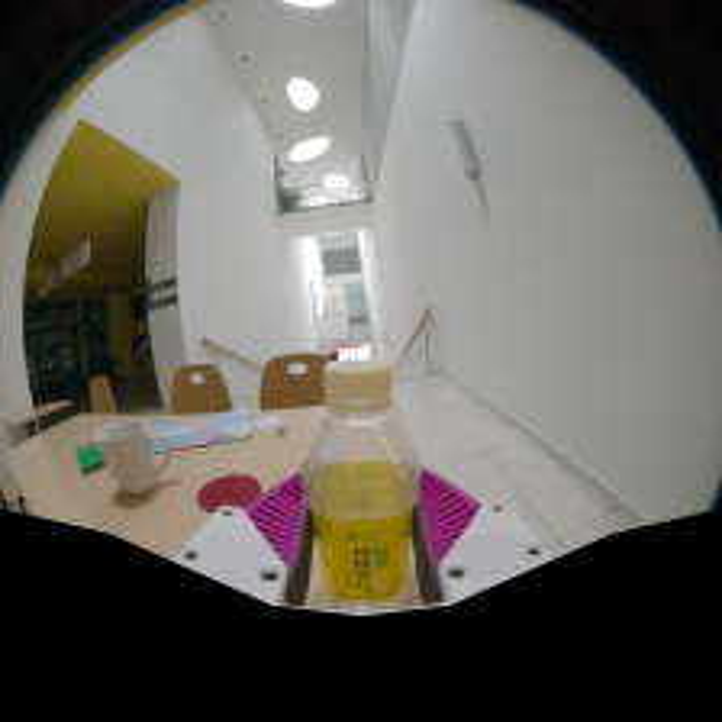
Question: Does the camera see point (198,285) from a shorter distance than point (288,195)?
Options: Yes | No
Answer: Yes

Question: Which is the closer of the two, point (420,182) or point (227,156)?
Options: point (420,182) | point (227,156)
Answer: point (420,182)

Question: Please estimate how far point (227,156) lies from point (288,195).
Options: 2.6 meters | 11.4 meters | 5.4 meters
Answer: 2.6 meters

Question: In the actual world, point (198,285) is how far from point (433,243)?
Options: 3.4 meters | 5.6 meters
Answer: 3.4 meters

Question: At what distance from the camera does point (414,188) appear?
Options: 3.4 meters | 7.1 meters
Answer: 3.4 meters

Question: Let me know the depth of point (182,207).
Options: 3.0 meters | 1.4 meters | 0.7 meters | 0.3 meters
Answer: 3.0 meters

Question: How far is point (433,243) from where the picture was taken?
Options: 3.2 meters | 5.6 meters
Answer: 3.2 meters

